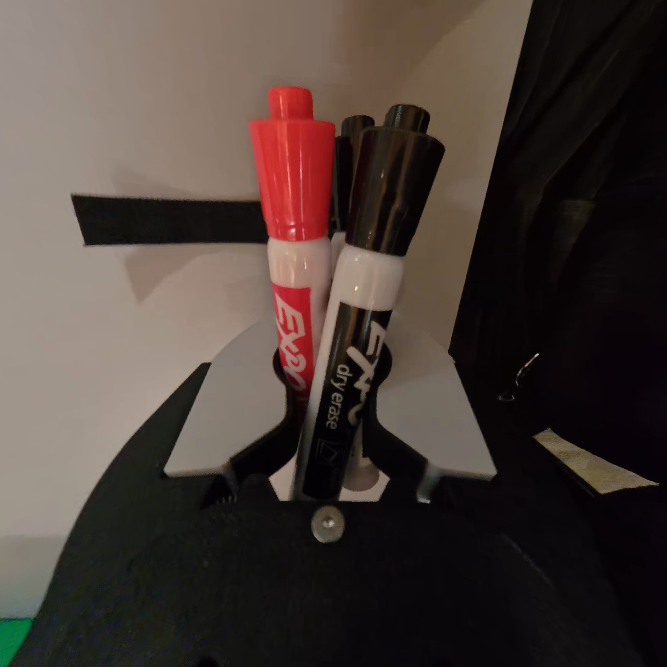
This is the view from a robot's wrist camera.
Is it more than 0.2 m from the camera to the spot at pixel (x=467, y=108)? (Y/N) N.
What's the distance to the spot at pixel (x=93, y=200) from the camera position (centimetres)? 12.5 cm.
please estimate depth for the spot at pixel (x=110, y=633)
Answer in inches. 1.5 in.
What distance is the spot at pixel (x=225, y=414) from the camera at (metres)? 0.076 m.
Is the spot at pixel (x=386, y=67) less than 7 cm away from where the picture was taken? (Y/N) N.
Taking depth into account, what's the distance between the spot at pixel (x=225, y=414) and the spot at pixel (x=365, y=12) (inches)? 7.1 in.
